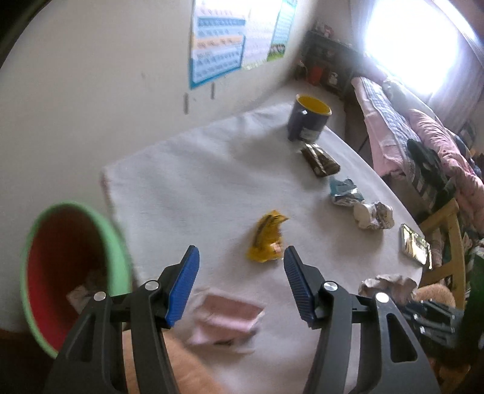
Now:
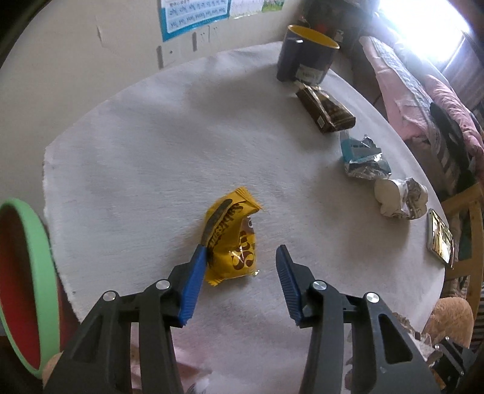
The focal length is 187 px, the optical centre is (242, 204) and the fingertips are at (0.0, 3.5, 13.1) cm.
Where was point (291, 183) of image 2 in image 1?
[299, 209]
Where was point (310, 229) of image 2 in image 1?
[312, 236]
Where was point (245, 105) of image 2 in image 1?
[269, 159]
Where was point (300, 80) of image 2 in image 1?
[303, 139]
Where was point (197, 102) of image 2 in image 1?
[236, 154]
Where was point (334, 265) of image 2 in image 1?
[328, 257]
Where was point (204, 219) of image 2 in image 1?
[254, 227]
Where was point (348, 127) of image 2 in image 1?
[334, 173]
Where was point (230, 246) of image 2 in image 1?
[272, 238]
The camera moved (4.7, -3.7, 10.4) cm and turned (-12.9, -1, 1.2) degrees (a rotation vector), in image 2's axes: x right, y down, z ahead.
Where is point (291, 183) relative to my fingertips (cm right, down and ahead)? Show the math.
In image 1: (299, 209)
Lens distortion: too large to triangulate
Depth by eye ≈ 17.4 cm
Right of the camera = (x − centre x) × depth / focal length = (291 − 242) × 17.4 / 187 = 4.6 cm
Down from the camera = (y − centre y) × depth / focal length = (183 − 204) × 17.4 / 187 = -2.0 cm
From the fingertips = (right, down, depth) − fingertips = (4.6, -2.0, 17.4) − (0.0, 3.5, 13.1) = (4.6, -5.5, 4.3) cm
Is that point where the fingertips would close? no
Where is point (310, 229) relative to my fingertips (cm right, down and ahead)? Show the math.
In image 1: (312, 236)
Lens distortion: small
Corrected for the turn = (312, 236) rotated by (12.9, 1, -1.2) degrees = (315, 192)
Parallax in y = 192 − 229 = -37 px
Pixels from centre = 192 − 204 = -12 px
Depth = (focal length × move down − pixels from centre × move ahead) / parallax = (187 × (-3.7) − (-12) × 10.4) / (-37) = (-691.9 − (-124.8)) / (-37) = -567.1 / (-37) = 15.3 cm
Right of the camera ≈ 5.9 cm
Down from the camera ≈ 2.2 cm
From the fingertips = (right, down, depth) − fingertips = (5.9, 2.2, 15.3) − (0.0, 3.5, 13.1) = (5.9, -1.3, 2.2) cm
Is that point where the fingertips would close? no
